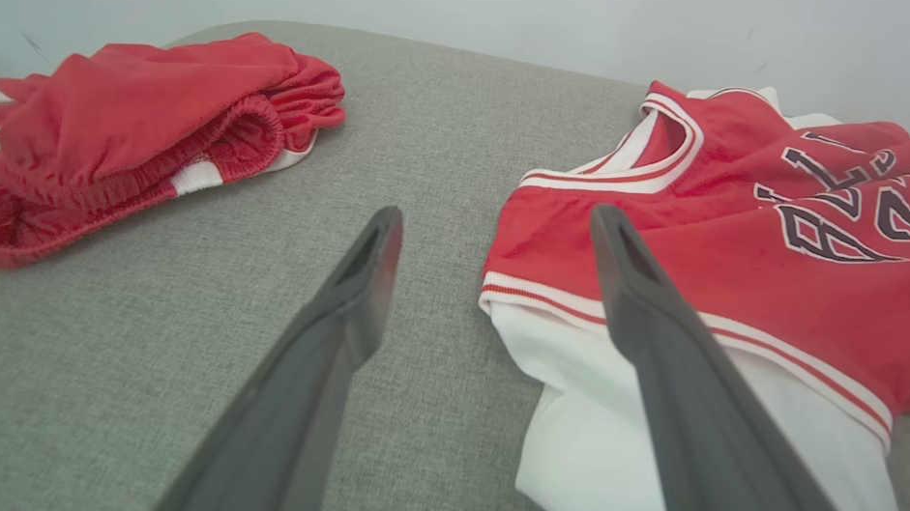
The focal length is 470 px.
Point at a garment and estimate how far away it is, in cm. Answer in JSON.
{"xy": [53, 151], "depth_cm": 17.8}
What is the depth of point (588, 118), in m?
0.351
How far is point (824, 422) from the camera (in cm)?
15.9
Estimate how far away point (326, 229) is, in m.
0.228
